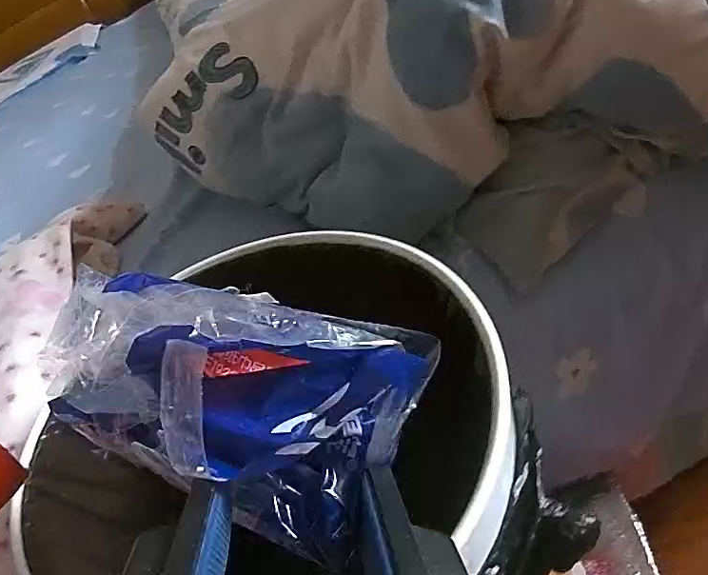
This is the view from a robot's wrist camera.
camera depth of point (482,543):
6 inches
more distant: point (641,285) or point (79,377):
point (641,285)
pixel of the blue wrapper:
(258,401)
